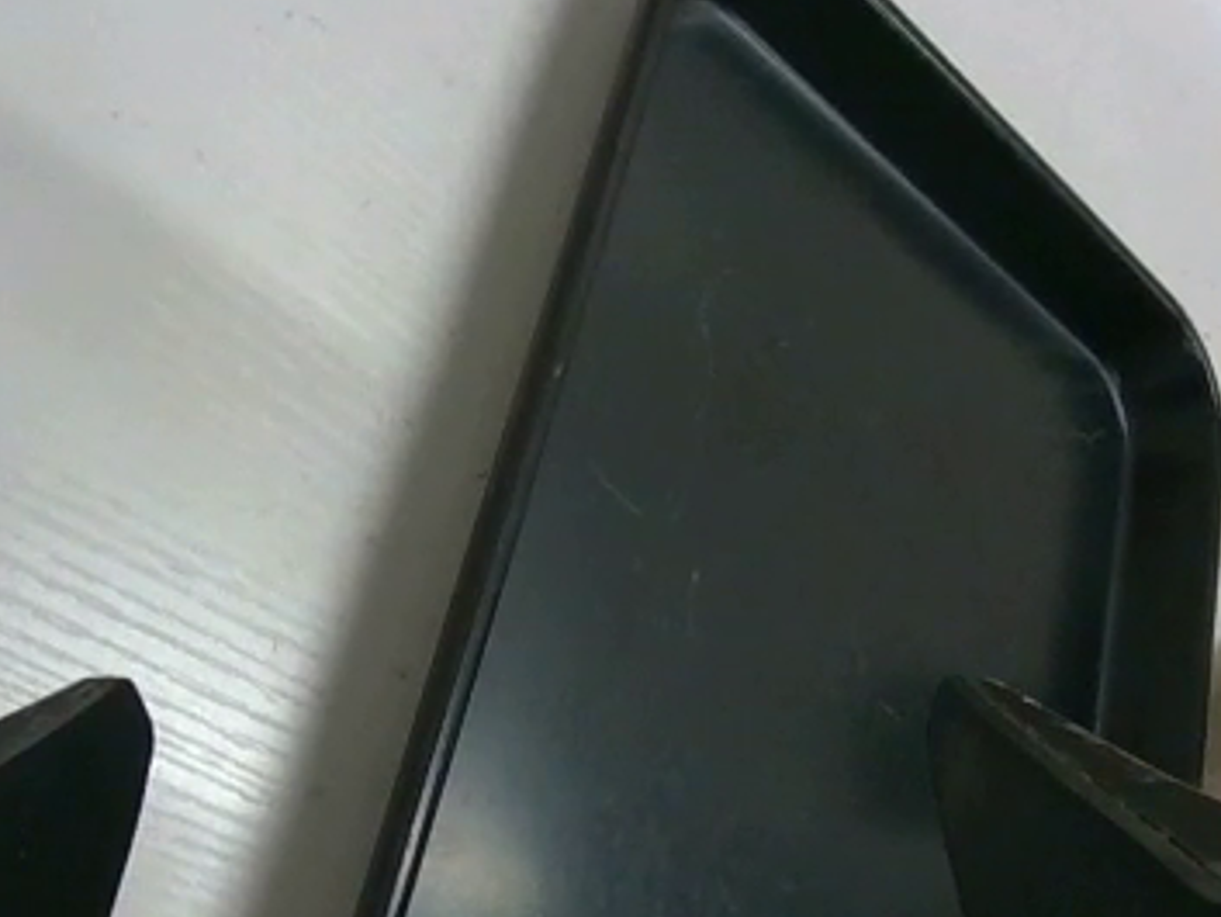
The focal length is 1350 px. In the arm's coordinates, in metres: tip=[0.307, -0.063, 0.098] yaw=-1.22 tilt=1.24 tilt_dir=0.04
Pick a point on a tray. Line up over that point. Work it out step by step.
Tray: at (866, 427)
Where the gripper would land: (193, 764)
Gap right in the picture ≈ 0.167 m
Gap up in the picture ≈ 0.091 m
Picture right, in the arm's axes = (cos(yaw), sin(yaw)) = (cos(-1.22), sin(-1.22)) = (0.344, -0.939)
Picture up, in the arm's axes = (-sin(yaw), cos(yaw)) = (0.939, 0.344)
Move = gap right · picture right + gap up · picture up = 0.167 · (0.344, -0.939) + 0.091 · (0.939, 0.344) = (0.143, -0.126) m
New position = tip + move = (0.307, -0.063) + (0.143, -0.126) = (0.450, -0.189) m
Length of the move = √(0.143² + (-0.126)²) = 0.191 m
Lined up before the move (within 0.02 m)? 0.191 ≥ 0.02, so no
